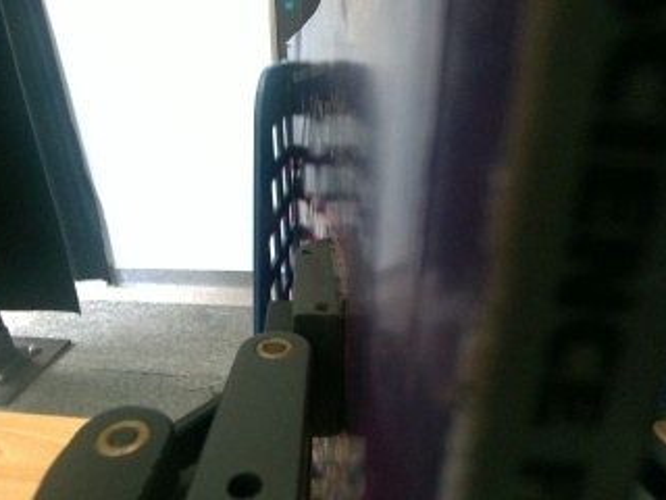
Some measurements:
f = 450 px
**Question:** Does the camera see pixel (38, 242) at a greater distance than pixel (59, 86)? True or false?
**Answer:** false

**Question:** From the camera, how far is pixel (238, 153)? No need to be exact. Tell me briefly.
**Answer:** It's roughly 1.6 m from the lens.

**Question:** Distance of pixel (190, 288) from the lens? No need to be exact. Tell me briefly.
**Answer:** About 1.8 m from the camera.

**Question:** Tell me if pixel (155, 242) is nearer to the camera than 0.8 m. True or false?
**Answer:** false

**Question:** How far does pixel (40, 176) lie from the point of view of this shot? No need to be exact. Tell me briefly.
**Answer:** About 1.2 m from the camera.

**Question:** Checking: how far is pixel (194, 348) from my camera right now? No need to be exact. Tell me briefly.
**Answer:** About 1.4 m.

